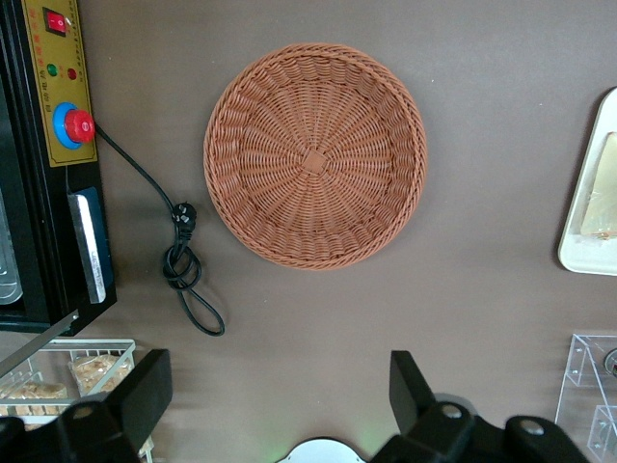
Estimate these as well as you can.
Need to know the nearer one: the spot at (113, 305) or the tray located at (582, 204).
The tray located at (582, 204)
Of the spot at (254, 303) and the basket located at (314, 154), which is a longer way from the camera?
The spot at (254, 303)
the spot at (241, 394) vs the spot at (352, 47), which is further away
The spot at (241, 394)
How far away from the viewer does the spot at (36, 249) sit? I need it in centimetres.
45.8 cm
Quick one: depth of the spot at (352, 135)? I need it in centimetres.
51.2 cm
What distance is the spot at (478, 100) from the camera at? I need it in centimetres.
50.6 cm
